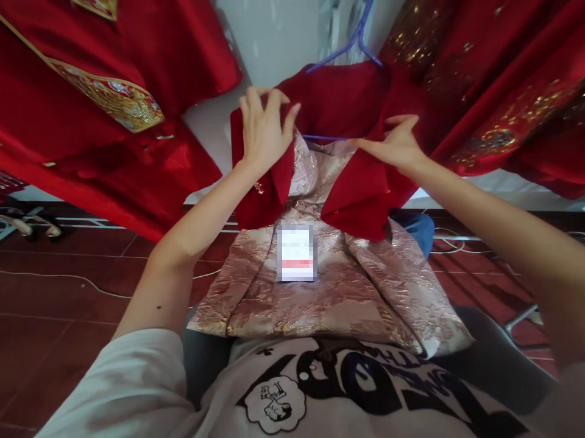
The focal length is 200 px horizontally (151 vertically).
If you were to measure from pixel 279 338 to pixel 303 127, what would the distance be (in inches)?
18.73

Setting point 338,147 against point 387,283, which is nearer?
point 387,283

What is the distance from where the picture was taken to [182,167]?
29.20 inches

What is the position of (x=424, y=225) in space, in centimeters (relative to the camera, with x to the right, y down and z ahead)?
(36.1, 2.4, 55.1)

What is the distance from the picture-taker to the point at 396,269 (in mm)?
381

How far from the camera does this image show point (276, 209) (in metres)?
0.42

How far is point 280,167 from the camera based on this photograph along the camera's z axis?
35.7 cm

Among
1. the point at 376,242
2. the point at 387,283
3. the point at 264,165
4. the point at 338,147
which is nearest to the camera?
the point at 264,165

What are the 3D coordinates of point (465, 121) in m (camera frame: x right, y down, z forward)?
(0.257, -0.191, 0.306)

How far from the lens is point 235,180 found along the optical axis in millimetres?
278

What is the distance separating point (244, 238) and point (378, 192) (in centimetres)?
31.7

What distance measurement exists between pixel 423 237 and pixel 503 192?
2.812ft

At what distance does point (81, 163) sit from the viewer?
37.3 cm

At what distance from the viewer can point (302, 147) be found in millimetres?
360

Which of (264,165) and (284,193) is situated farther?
(284,193)

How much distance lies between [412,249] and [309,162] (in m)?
0.34

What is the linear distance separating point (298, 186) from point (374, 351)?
35.1 cm

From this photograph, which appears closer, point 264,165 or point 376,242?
point 264,165

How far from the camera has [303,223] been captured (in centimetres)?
47.4

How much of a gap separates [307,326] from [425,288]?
240 mm

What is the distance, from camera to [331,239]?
1.496 feet

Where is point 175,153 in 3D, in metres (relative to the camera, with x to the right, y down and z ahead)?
(-0.419, -0.307, 0.709)

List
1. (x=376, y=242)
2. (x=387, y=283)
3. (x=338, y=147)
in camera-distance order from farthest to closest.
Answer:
(x=376, y=242) > (x=338, y=147) > (x=387, y=283)
